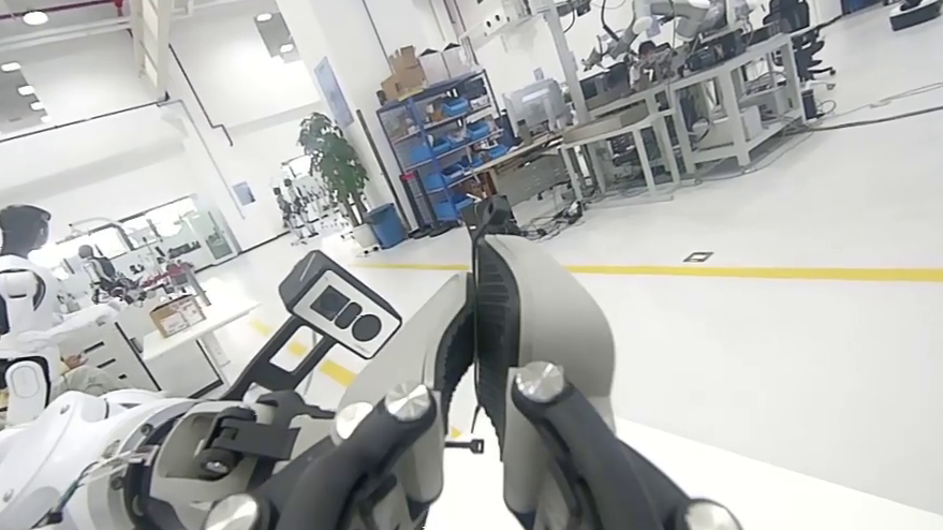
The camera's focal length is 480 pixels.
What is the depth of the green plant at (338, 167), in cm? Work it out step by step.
True span ≈ 114.5 cm
Opposite edges: (303, 121), (363, 200)
Apparent span = √((363 - 303)² + (200 - 121)²) = 99 px
Depth = focal length · true span / apparent span = 480 · 114.5 / 99 = 555.2 cm
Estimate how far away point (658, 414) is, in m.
1.63
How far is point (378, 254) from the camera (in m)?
5.76
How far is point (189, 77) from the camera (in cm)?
686.5
